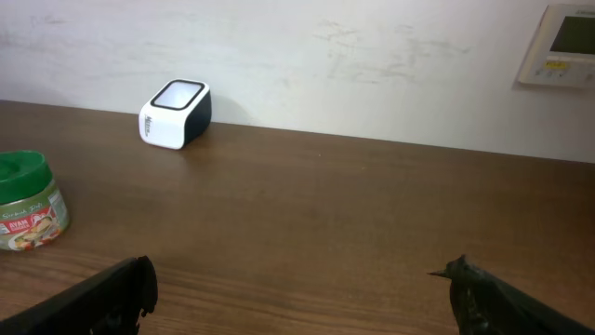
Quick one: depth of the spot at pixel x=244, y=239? about 13.6 in
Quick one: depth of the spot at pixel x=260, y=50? about 22.1 in
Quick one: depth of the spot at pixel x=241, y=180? about 17.8 in
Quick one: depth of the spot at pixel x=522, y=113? about 22.1 in
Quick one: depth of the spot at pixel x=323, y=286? about 11.6 in
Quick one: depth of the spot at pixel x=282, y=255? about 12.9 in
